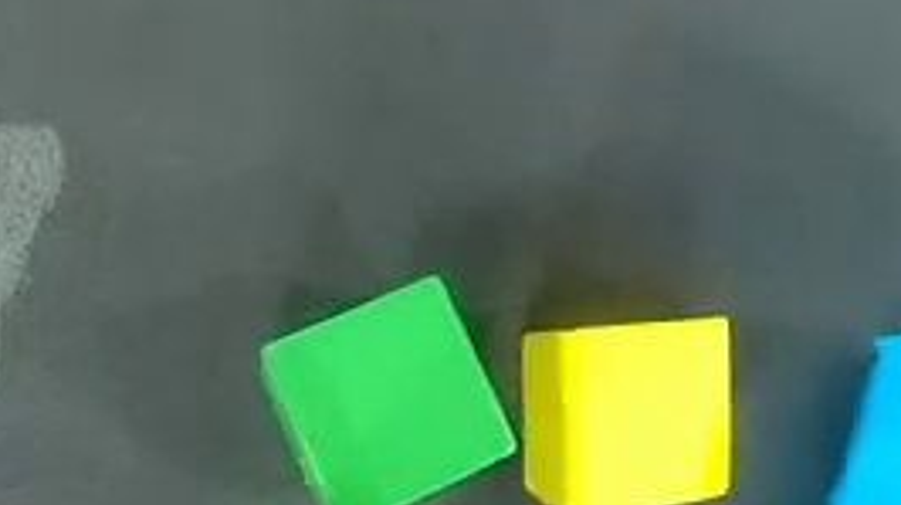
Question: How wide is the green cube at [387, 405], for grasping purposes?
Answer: Around 2.9 centimeters, I'd say.

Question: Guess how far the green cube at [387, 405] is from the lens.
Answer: 10.1 centimeters from the camera.

